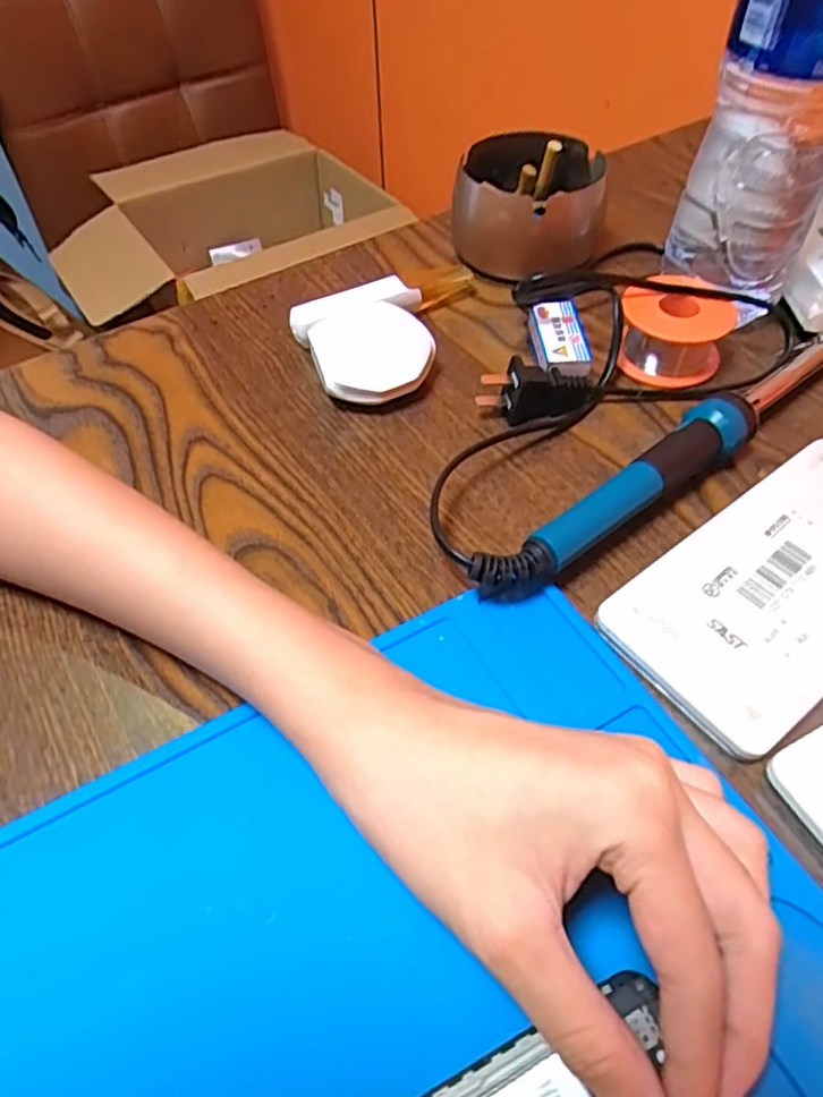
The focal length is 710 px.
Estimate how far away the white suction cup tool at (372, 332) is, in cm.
35.8
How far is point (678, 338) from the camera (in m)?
0.339
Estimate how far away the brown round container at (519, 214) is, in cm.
41.6
